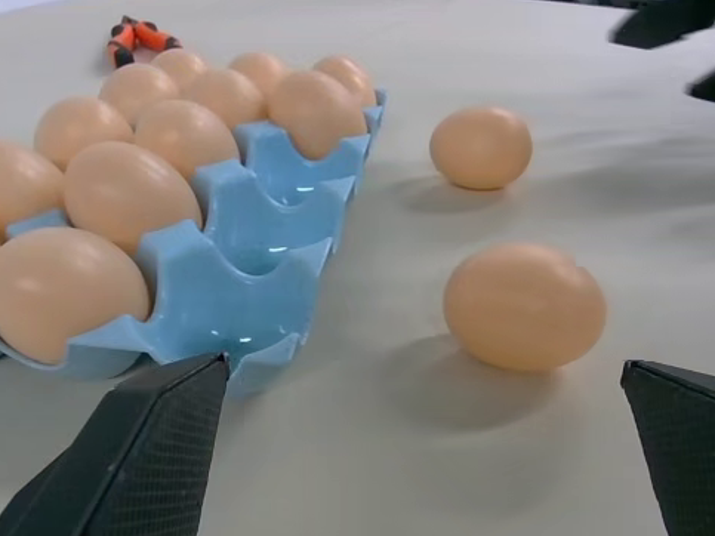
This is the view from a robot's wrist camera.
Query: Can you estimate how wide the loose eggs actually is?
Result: 0.050 m
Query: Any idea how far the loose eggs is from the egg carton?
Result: 0.091 m
